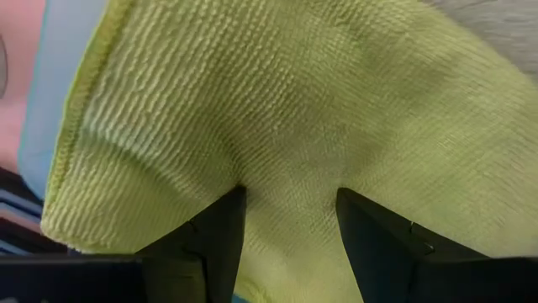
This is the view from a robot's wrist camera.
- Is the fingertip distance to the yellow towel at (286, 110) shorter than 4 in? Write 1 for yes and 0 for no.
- 1
